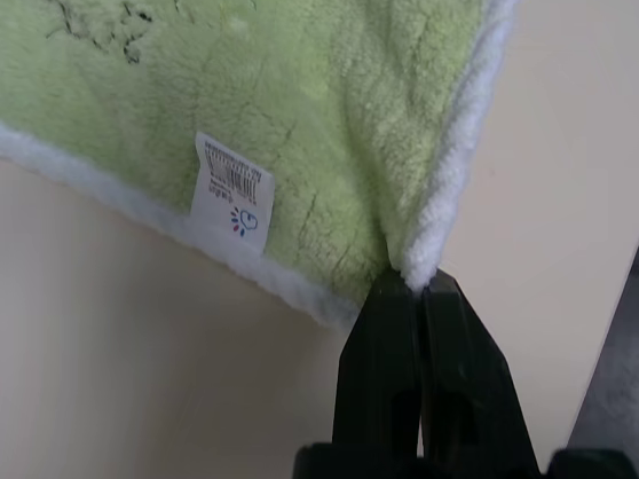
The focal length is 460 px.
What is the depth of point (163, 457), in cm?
16.1
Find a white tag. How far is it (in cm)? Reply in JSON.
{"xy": [233, 193], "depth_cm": 13.3}
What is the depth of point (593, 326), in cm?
19.5
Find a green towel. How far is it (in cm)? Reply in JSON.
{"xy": [308, 85], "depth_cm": 13.9}
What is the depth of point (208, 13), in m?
0.14
